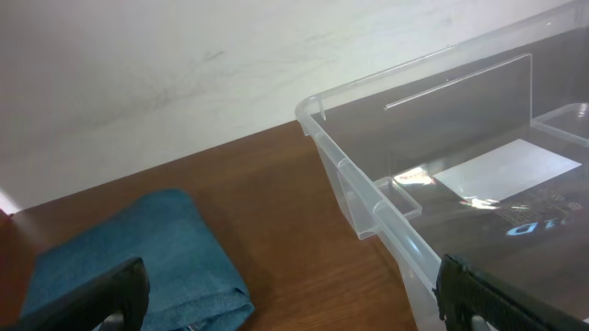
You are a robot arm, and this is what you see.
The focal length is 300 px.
[request] How far to the left or right of where the gripper is pointing is the container at pixel (451, 136)?
A: 0.193 metres left B: 0.193 metres right
[reply] B
[request] Please report the left/right offset of the blue cloth at pixel (156, 231) from the gripper.
A: 0.155 metres left B: 0.155 metres right
[reply] A
[request] How far forward is the container at pixel (451, 136), measured from the fingertips along where the gripper points?
A: 0.981 metres B: 0.521 metres C: 0.277 metres
[reply] C
[request] Please report the distance between the lens and the blue cloth at pixel (156, 231).
A: 0.046 metres B: 0.172 metres C: 0.089 metres D: 0.332 metres
[reply] D
